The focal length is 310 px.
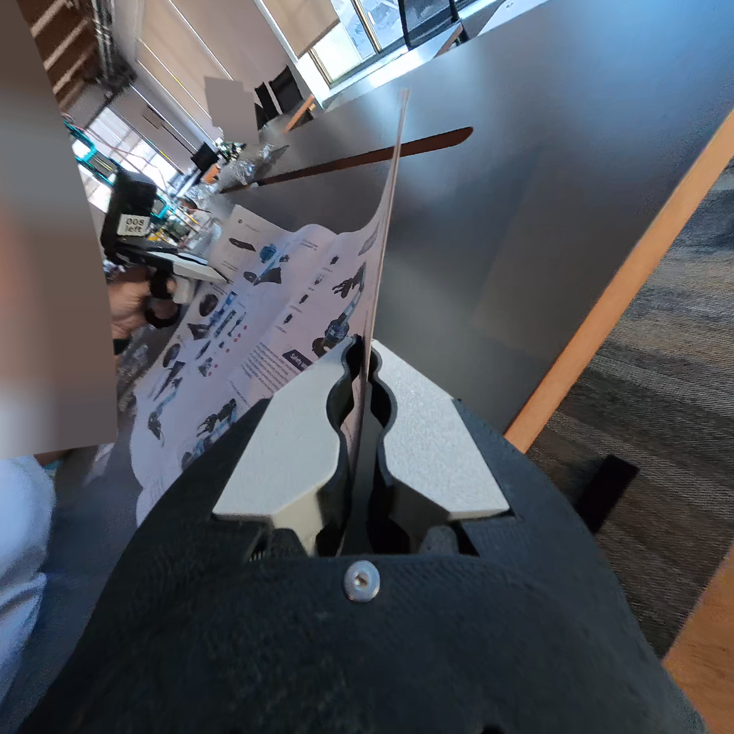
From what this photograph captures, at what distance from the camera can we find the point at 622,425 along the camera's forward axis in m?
0.950

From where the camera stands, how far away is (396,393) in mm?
98

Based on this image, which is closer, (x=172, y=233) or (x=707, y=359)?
(x=172, y=233)

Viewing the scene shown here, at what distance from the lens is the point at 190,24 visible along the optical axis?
15.733 feet

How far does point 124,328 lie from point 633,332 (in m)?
1.398

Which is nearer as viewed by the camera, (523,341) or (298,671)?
(298,671)

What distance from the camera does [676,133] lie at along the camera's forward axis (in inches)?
5.50

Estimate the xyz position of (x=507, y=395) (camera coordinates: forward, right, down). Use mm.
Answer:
(126, 58, 12)

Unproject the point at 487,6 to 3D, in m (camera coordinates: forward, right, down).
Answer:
(2.293, 0.895, -2.685)

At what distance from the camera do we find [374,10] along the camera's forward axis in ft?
11.007

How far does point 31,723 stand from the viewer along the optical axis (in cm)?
4.0

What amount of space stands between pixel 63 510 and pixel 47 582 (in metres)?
0.096

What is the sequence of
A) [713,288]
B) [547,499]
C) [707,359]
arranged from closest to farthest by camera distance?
1. [547,499]
2. [707,359]
3. [713,288]

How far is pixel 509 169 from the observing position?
19.6 cm

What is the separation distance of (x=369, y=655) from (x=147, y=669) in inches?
1.17

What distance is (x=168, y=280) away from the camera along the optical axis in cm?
40.0

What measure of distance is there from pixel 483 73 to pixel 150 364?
53.0cm

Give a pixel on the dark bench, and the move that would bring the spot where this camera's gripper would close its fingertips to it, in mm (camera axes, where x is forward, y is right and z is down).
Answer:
[556, 198], offset (9, 101, -75)
